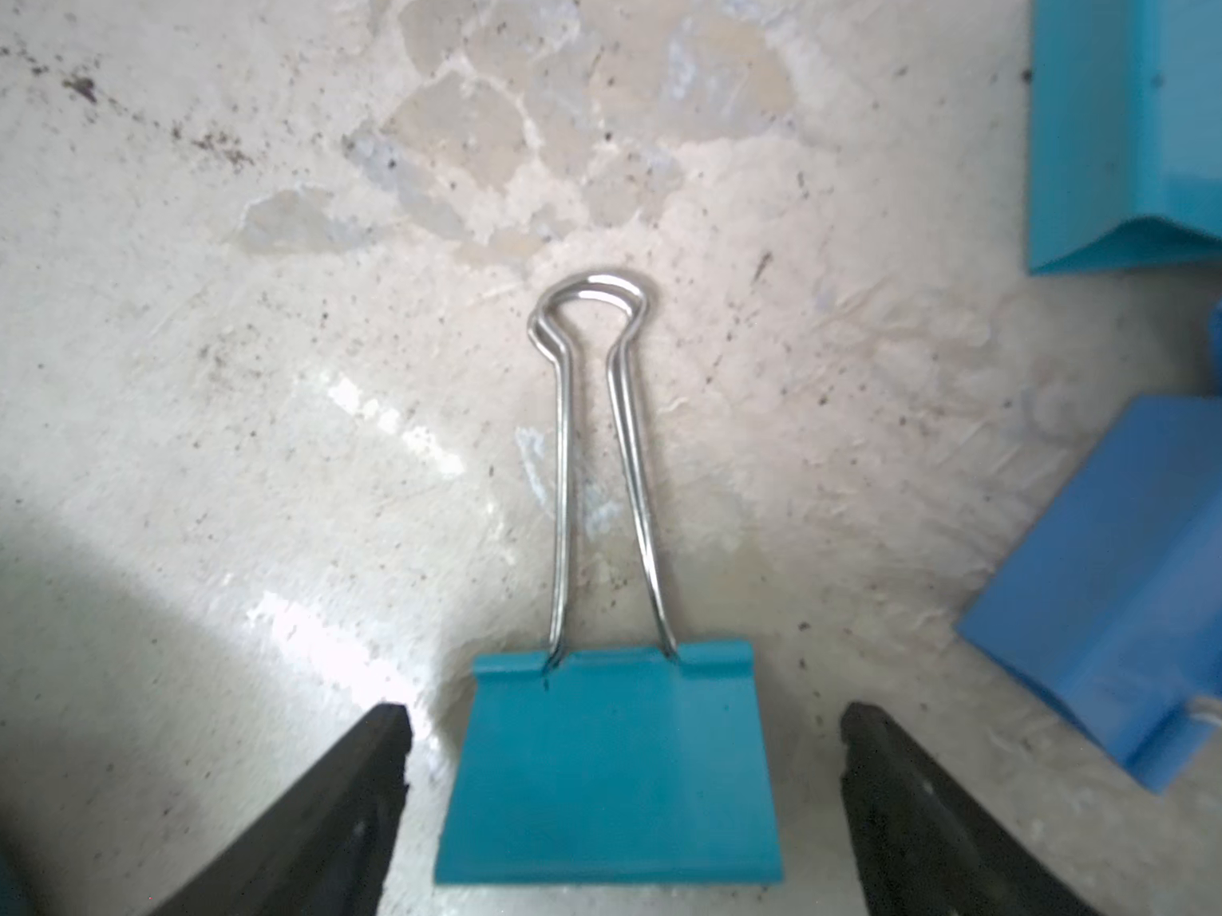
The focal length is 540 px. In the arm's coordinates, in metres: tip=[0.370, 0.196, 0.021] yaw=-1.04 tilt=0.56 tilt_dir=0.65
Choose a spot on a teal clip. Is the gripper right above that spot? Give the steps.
Teal clip: pixel (611, 772)
Where the gripper would land: (627, 743)
Error right in the image ≈ -0.002 m
Error up in the image ≈ 0.000 m
Image right, in the arm's axes = (cos(yaw), sin(yaw)) = (cos(-1.04), sin(-1.04)) = (0.506, -0.862)
Image up, in the arm's axes = (-sin(yaw), cos(yaw)) = (0.862, 0.506)
Move = error right × image right + error up × image up = -0.002 × (0.506, -0.862) + 0.000 × (0.862, 0.506) = (-0.001, 0.002) m
New position = tip + move = (0.370, 0.196) + (-0.001, 0.002) = (0.369, 0.198) m
Distance to move = √((-0.001)² + 0.002²) = 0.002 m
Lined up (within 0.02 m)? 0.002 < 0.02, so yes
